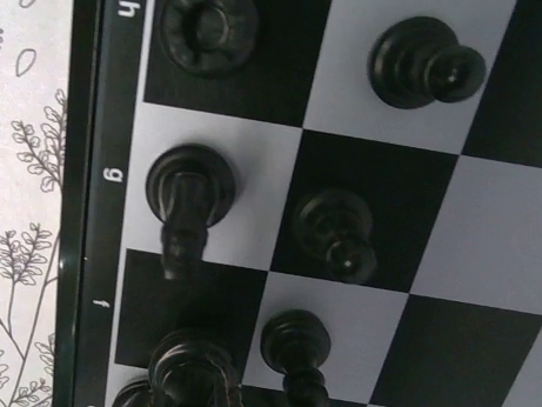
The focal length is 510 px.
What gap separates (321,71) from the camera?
0.098 metres

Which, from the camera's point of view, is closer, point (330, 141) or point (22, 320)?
point (330, 141)

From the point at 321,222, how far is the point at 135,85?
0.044m

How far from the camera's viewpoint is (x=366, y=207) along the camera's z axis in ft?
0.341

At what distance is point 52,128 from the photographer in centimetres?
11.3

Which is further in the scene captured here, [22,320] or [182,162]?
[22,320]

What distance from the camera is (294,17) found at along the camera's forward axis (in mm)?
95

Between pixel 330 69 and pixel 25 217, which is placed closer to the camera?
pixel 330 69

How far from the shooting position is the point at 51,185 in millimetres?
118

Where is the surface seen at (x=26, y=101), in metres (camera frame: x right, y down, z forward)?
(-0.056, -0.024, 0.111)

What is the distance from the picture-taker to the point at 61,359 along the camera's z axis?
4.58 inches

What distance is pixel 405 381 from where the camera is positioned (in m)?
0.124

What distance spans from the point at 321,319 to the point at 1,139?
0.282 feet

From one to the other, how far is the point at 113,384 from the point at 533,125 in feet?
0.351

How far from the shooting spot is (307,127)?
0.102 metres

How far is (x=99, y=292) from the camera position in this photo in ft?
0.360

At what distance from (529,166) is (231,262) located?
0.062 metres

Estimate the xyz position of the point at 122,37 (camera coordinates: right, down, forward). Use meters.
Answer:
(-0.028, -0.031, 0.093)

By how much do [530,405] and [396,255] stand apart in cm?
5.5

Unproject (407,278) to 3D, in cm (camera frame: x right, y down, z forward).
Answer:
(2.9, 1.6, 11.4)
